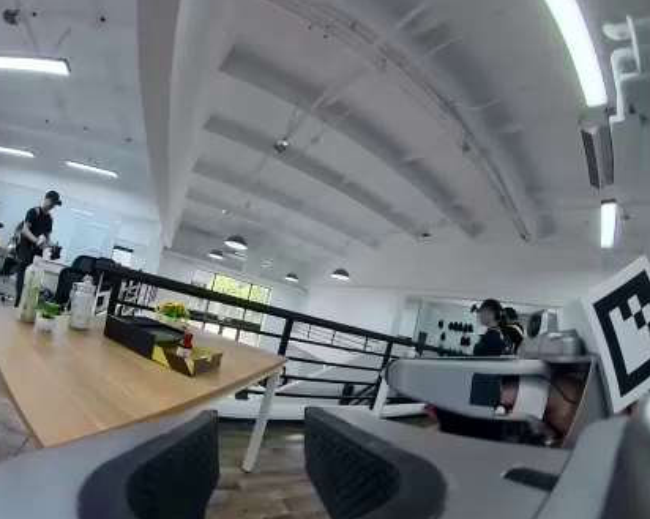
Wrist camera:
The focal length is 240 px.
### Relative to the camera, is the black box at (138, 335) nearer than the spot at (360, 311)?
yes

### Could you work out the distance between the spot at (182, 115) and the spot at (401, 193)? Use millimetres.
Looks like 4059 millimetres.

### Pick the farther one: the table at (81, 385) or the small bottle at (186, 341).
It's the small bottle.

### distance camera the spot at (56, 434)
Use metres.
0.130 metres from the camera.

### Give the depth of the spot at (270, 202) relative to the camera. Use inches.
About 220.4 inches.

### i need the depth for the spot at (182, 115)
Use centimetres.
Its depth is about 181.2 centimetres.

